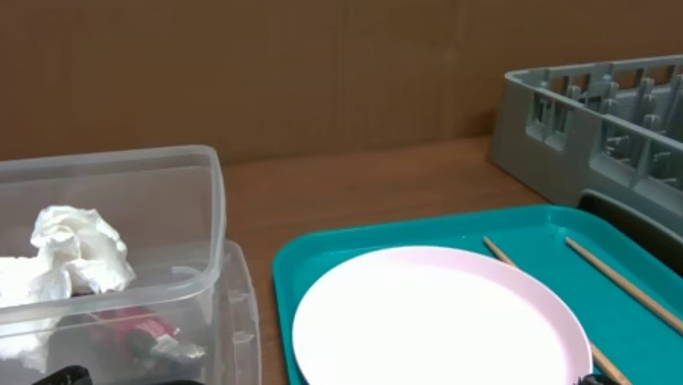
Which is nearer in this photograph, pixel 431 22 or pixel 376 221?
pixel 376 221

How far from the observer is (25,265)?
0.34 metres

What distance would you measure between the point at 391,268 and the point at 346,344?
3.28 inches

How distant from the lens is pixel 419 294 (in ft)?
1.22

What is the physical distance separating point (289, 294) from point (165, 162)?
0.451 feet

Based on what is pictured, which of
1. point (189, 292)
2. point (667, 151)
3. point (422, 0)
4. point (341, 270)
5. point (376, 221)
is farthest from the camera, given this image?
point (422, 0)

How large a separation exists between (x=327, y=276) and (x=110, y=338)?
0.555 feet

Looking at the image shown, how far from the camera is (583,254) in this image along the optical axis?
1.371 ft

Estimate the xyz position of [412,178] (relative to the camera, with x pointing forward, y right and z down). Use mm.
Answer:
(570, 82, -15)

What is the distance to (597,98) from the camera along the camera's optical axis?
2.076 ft

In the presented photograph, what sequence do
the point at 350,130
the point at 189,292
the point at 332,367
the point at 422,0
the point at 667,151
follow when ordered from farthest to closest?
1. the point at 350,130
2. the point at 422,0
3. the point at 667,151
4. the point at 332,367
5. the point at 189,292

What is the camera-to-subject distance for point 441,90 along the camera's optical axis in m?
0.64

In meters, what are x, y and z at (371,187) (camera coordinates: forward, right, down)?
(0.551, 0.033, -0.004)

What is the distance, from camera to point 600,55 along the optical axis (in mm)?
680

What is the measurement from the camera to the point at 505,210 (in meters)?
0.47

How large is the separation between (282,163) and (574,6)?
0.42m

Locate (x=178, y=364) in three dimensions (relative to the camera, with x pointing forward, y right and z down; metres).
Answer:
(0.248, -0.084, 0.088)

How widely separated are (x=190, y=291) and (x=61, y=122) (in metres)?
0.42

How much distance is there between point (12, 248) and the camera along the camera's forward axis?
0.38 meters

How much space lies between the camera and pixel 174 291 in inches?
8.85

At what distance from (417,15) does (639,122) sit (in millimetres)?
318

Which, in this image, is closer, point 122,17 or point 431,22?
point 122,17
